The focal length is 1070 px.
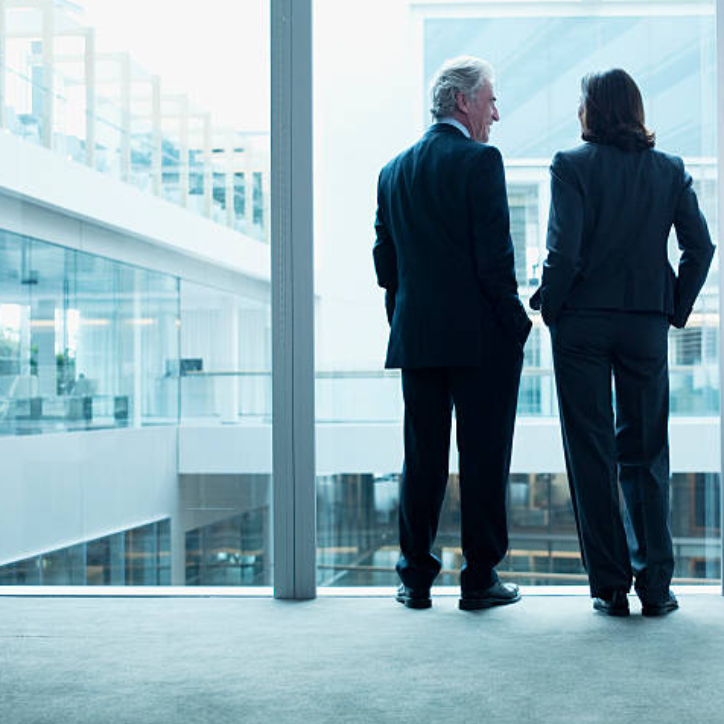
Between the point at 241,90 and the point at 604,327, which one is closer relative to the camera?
the point at 604,327

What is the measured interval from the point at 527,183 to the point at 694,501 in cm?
115

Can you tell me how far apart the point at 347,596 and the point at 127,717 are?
1401mm

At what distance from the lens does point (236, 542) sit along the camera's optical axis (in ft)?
11.4

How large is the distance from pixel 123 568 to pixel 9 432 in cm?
59

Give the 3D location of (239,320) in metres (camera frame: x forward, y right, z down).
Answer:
(3.48, -0.40, -0.13)

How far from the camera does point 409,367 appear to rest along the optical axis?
121 inches

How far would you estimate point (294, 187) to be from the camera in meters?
3.42

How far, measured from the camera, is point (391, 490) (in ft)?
11.4

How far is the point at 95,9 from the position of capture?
3.64 metres

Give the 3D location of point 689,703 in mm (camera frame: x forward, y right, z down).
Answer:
(2065, 644, 670)

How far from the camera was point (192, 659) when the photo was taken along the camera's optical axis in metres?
2.55

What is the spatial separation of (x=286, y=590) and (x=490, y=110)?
5.30 feet

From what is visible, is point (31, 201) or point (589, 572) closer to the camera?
point (589, 572)

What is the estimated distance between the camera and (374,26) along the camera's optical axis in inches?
138

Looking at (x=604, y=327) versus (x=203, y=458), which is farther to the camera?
(x=203, y=458)

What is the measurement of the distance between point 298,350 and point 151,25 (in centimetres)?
121

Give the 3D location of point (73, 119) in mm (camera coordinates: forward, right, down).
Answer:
(3584, -949, -798)

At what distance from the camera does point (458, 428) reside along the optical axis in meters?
3.11

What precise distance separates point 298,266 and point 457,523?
97cm

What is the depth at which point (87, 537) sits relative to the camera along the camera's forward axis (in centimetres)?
357
